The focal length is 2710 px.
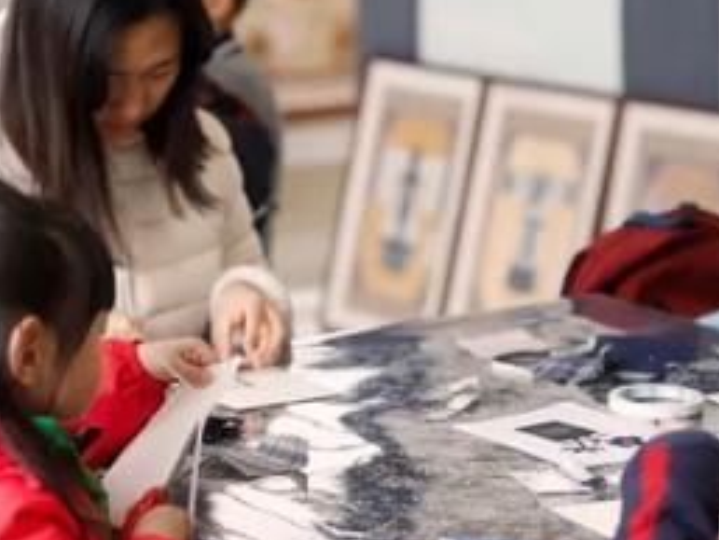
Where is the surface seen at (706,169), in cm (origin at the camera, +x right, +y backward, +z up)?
(69, -540, 20)

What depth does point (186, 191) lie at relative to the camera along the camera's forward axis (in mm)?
3498

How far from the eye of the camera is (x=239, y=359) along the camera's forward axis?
325cm

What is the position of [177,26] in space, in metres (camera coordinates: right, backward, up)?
(-0.22, -3.25, 0.29)

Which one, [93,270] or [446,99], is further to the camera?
[446,99]

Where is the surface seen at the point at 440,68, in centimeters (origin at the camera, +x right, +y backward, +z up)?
(19, -622, 46)

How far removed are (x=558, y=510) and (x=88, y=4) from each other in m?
0.86

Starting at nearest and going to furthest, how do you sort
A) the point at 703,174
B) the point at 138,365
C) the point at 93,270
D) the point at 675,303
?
the point at 93,270, the point at 138,365, the point at 675,303, the point at 703,174

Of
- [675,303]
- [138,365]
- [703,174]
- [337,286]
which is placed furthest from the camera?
[337,286]

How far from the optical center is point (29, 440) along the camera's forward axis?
2.50 m

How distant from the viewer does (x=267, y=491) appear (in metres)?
2.80

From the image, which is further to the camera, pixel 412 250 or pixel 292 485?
pixel 412 250

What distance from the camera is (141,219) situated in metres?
3.49

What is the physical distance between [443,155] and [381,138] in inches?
9.8

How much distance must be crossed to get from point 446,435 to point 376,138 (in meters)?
3.39

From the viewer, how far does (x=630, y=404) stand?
3088 millimetres

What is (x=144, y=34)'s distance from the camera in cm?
321

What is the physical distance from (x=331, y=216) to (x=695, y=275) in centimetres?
475

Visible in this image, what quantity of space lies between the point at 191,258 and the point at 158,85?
307 millimetres

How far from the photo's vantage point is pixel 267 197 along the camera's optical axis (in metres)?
4.67

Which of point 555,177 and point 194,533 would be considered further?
point 555,177

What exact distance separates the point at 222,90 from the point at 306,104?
4889 millimetres

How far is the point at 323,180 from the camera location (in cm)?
929
